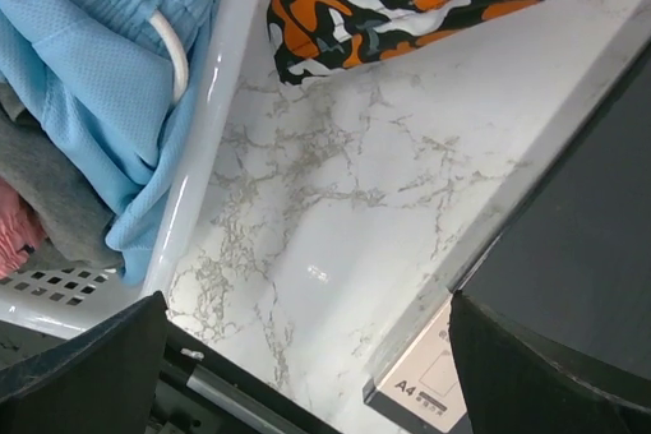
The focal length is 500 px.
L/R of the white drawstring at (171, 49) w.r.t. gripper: left
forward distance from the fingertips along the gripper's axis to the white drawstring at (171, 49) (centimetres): 11.8
